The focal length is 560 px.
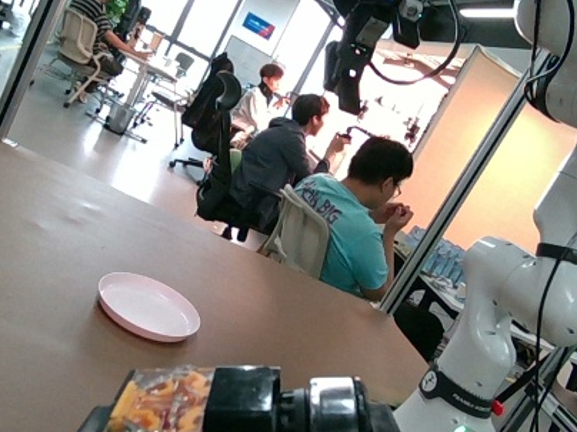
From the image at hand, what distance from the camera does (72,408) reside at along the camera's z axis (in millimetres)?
656

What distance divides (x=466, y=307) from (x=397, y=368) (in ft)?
1.351

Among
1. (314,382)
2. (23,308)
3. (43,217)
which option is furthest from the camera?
(43,217)

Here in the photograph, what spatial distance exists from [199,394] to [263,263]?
143.8cm

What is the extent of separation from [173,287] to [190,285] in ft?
0.183

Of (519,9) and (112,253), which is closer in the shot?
(519,9)

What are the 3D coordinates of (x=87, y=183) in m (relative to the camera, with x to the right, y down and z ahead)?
(-0.534, -0.087, 1.459)

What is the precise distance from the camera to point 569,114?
860 mm

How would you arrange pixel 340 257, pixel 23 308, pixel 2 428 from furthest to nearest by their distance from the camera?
pixel 340 257 → pixel 23 308 → pixel 2 428

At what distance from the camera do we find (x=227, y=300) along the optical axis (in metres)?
1.197

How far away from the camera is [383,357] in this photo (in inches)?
53.01

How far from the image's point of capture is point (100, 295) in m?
0.880

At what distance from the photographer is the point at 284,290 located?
145.3cm

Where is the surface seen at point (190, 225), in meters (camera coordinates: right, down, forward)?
(-0.277, 0.028, 1.558)

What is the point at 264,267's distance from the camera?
1.542 m

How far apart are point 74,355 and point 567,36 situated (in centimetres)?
80.9

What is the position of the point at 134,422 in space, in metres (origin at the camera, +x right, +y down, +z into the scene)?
(-0.038, 0.051, 0.134)

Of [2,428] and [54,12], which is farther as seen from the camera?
[54,12]

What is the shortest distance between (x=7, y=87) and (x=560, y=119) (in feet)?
4.154

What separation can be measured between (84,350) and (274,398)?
71.0 cm

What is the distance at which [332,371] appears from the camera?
1.122 m

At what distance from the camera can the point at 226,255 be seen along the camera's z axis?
147.5 centimetres
